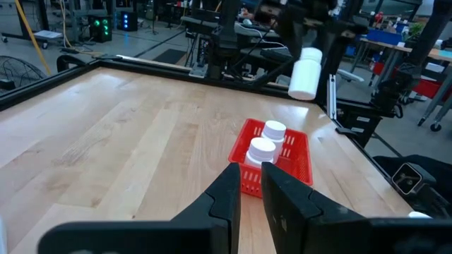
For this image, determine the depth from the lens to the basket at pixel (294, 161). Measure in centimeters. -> About 40.1 cm.
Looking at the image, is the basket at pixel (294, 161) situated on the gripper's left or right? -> Right.
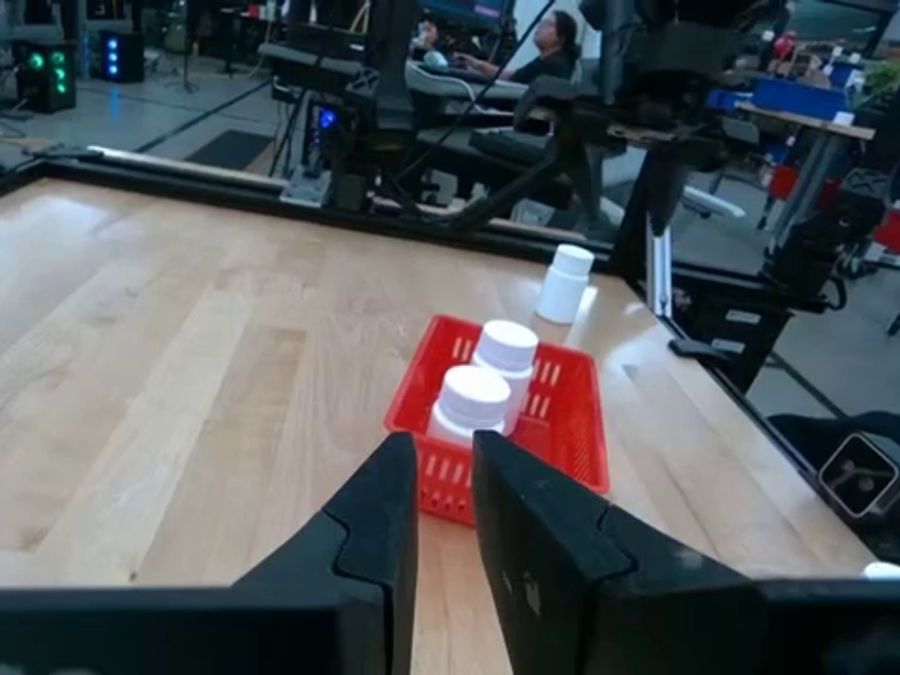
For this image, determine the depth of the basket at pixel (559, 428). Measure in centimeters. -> About 39.8 cm.
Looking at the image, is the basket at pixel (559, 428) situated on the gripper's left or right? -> Right.
